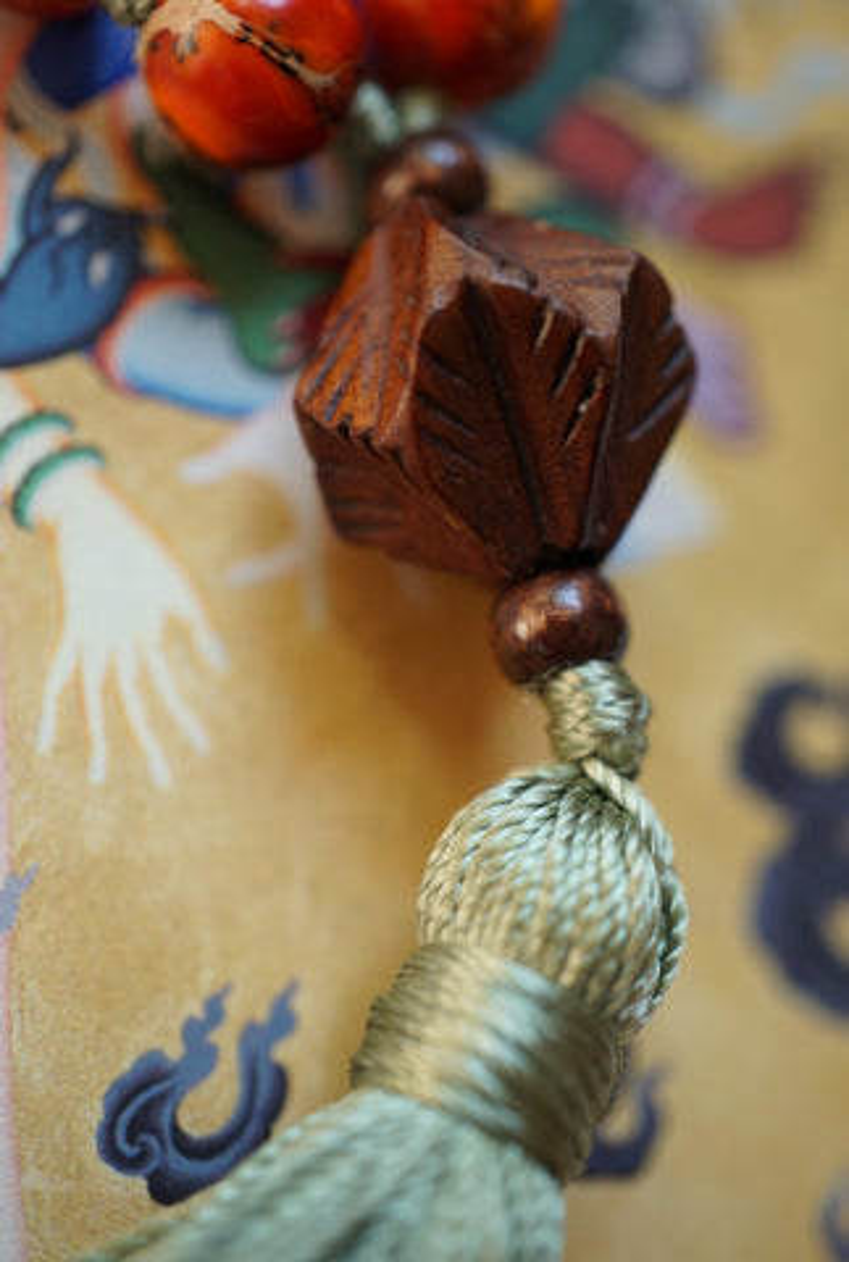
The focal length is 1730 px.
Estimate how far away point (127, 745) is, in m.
0.09
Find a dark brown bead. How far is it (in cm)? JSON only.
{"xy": [558, 624], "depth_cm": 9.0}
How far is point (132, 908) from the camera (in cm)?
9.2
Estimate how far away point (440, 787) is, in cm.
10.1
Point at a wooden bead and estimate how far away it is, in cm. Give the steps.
Location: (490, 393)
Edge pixels: (311, 450), (679, 335)
Apparent size = √((679 − 311)² + (450 − 335)²) = 386 px
Actual size ≈ 2.0 cm
Distance = focal length × actual size / apparent size = 1730 × 2.0 / 386 = 9.0 cm
